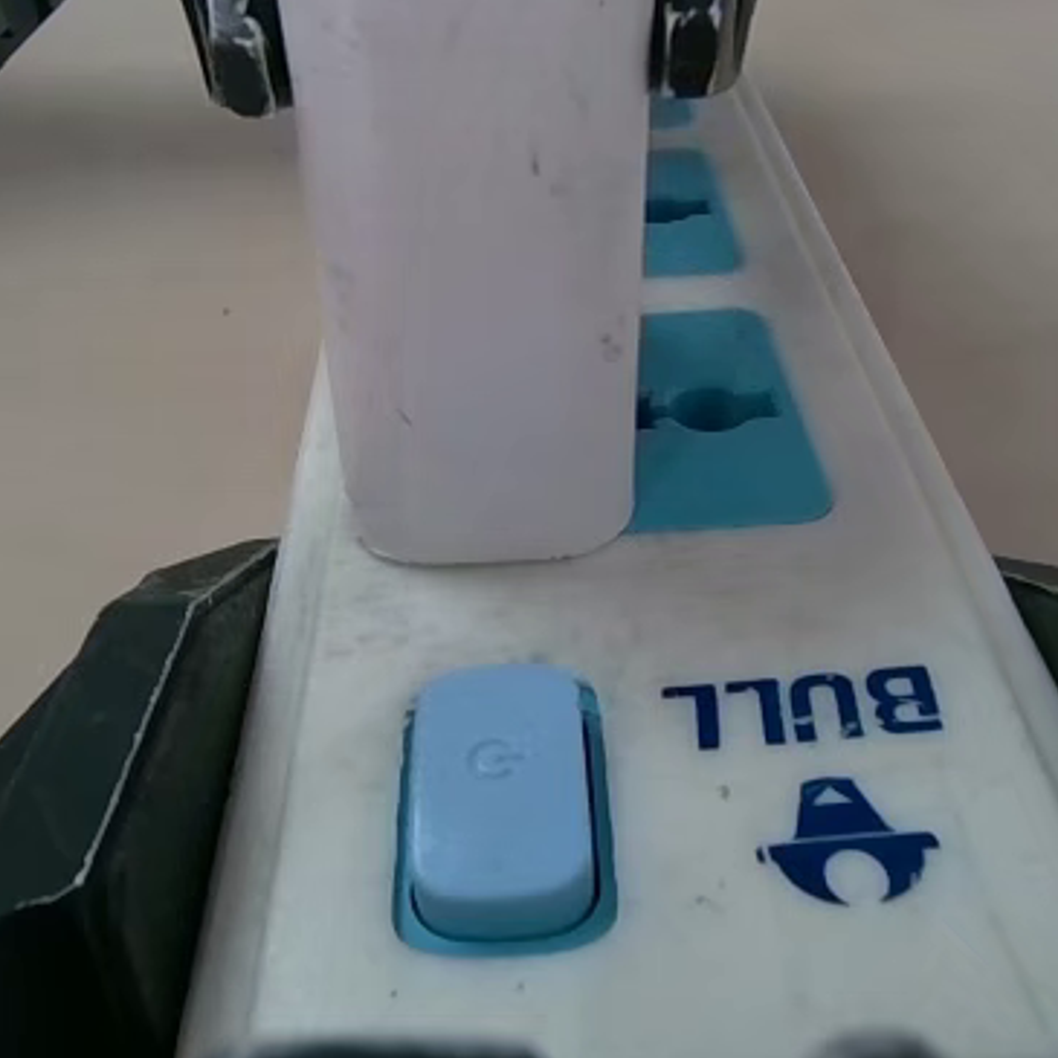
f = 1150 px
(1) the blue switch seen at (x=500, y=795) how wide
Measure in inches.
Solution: 0.4
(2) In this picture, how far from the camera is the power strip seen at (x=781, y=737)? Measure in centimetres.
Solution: 7.5
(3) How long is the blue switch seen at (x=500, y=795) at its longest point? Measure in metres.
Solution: 0.017
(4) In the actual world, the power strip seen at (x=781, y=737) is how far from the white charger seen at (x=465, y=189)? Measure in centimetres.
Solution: 4.1
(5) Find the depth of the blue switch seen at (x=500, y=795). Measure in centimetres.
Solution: 7.0
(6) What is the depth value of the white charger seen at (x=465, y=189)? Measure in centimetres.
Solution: 7.3
